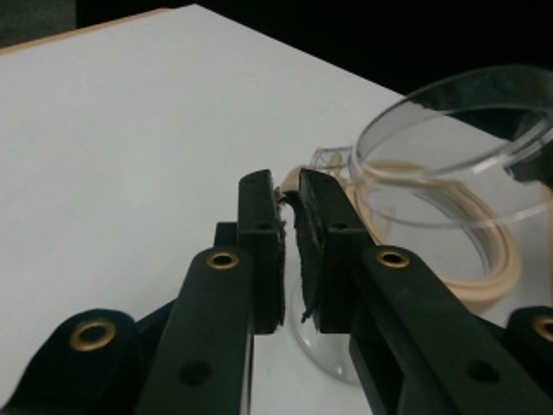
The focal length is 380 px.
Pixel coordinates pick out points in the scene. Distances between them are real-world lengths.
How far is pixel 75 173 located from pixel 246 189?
20.2cm

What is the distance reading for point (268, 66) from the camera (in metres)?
0.456

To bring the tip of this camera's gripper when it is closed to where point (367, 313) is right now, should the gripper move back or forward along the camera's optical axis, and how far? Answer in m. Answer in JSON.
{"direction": "back", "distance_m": 0.030}

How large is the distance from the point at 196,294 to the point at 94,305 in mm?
158

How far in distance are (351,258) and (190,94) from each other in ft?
1.069

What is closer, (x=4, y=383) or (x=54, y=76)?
(x=4, y=383)

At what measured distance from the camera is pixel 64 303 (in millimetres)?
191

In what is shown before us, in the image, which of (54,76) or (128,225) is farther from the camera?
(54,76)

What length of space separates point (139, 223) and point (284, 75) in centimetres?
28.5

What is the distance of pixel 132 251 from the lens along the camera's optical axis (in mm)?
223

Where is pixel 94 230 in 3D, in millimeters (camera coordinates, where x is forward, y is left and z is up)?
(226, 113, -14)

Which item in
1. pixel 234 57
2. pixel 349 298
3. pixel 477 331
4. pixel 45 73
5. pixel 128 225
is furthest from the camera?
pixel 234 57

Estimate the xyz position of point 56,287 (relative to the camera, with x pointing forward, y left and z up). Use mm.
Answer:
(195, 118, -43)

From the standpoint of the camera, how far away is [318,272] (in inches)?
3.31

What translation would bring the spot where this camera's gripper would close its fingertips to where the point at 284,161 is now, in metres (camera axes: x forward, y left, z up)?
(0.220, -0.007, 0.035)

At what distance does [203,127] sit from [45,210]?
0.494ft

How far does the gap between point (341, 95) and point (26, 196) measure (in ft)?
1.124

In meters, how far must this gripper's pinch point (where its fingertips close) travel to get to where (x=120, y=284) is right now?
0.140

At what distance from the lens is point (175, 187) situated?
27.1 cm

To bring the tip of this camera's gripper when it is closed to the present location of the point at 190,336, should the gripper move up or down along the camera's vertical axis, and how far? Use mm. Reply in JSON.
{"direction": "down", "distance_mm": 24}

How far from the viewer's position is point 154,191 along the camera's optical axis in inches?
10.34

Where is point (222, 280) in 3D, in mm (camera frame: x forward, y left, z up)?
(69, 10, -14)

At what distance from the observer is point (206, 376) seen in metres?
0.051

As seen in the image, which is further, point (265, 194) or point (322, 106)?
point (322, 106)

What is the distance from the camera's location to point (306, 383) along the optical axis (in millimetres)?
198

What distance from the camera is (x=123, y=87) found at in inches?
13.58

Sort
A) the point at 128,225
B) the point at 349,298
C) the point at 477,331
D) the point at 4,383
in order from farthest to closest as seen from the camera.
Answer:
the point at 128,225
the point at 4,383
the point at 349,298
the point at 477,331
